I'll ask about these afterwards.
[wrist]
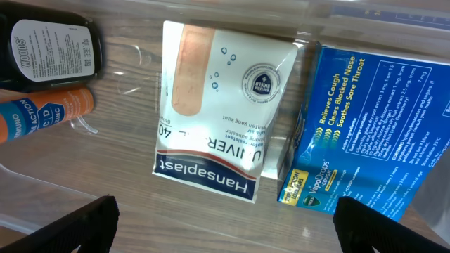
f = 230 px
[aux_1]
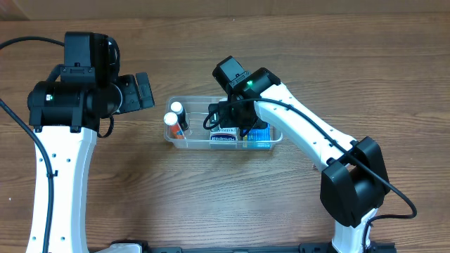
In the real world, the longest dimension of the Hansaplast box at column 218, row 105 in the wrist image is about 103mm.
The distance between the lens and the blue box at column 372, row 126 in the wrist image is 126mm.
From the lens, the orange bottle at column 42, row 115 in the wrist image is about 160mm away.
